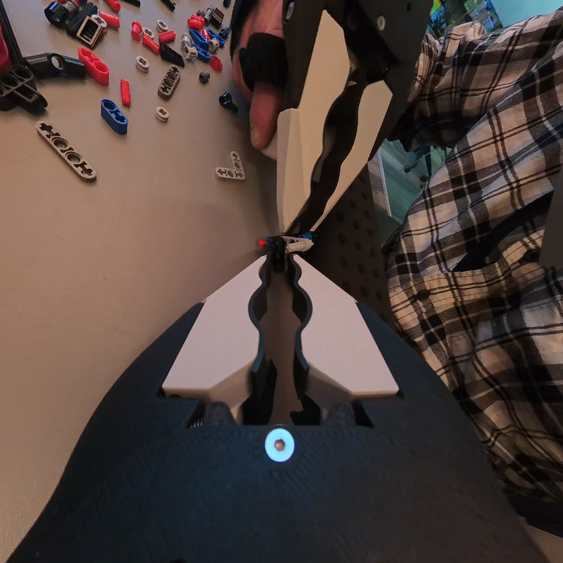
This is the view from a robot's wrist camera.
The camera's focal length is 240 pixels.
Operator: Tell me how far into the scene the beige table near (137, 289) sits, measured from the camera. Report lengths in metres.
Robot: Roughly 0.120 m.
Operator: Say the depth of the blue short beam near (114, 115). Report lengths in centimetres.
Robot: Roughly 12.8 cm.
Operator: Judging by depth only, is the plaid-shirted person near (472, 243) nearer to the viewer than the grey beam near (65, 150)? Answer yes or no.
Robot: No.
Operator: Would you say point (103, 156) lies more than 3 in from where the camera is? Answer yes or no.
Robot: Yes.
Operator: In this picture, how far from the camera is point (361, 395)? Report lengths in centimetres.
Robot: Roughly 6.2 cm.
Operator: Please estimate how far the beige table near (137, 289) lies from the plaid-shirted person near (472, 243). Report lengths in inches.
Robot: Roughly 11.1 in.
